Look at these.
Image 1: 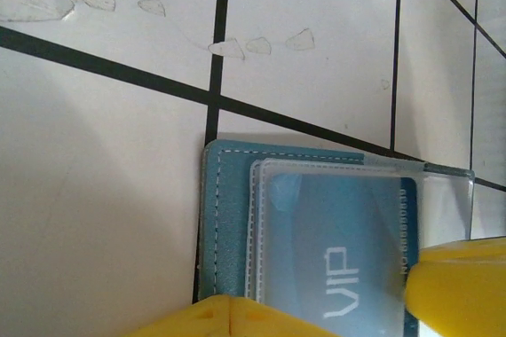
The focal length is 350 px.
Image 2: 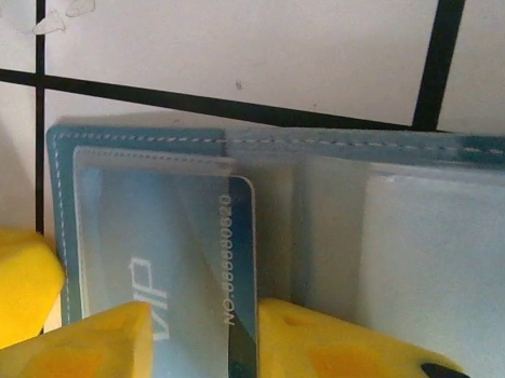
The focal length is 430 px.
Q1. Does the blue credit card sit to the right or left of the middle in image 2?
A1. left

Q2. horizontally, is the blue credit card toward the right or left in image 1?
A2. right

